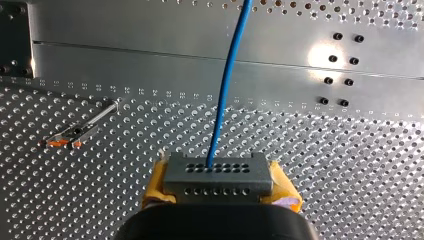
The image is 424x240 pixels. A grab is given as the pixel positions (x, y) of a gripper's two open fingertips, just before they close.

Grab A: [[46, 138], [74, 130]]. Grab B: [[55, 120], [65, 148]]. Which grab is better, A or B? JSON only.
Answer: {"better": "B", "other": "finger_hits_object"}

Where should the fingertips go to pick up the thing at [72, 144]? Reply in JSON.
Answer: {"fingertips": [[73, 119], [76, 148]]}

